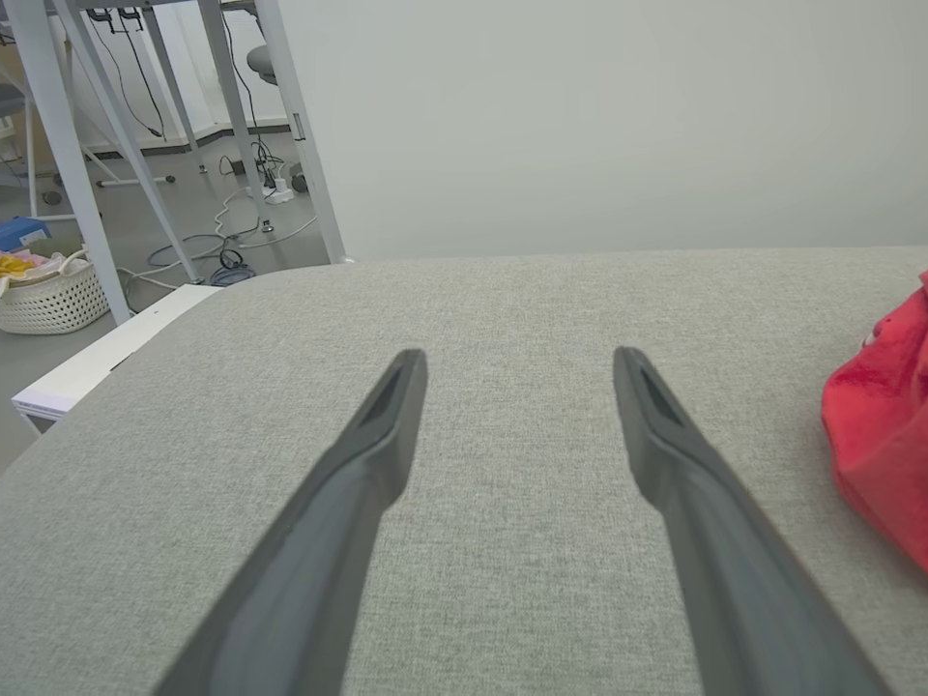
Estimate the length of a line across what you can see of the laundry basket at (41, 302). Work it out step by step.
Physical size ≈ 13.3 cm
Endpoints: (32, 280), (55, 333)
Size in the image = √((55 - 32)² + (333 - 280)²) = 58 px
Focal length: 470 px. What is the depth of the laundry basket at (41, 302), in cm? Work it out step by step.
Distance from the camera = focal length · physical size / size in the image = 470 · 13.3 / 58 = 107.8 cm
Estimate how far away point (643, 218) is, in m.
0.661
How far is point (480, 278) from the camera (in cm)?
40.0
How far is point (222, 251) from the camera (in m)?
1.447
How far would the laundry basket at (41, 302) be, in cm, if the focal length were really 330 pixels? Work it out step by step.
Distance from the camera = focal length · physical size / size in the image = 330 · 13.3 / 58 = 75.7 cm
